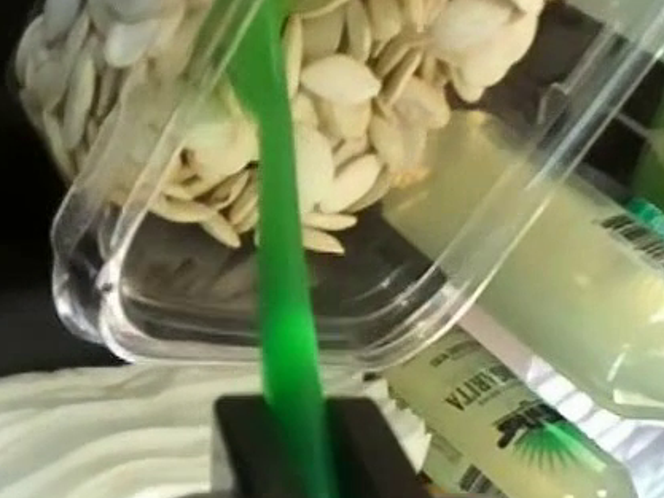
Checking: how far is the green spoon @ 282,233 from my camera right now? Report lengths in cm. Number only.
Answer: 17.0
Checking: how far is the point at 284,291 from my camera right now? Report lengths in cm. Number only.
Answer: 16.6
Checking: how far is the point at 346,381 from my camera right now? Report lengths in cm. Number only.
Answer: 35.0
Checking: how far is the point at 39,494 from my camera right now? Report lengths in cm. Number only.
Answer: 24.8
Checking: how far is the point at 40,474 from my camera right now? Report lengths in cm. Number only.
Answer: 25.4
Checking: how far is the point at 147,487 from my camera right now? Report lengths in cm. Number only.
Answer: 26.9
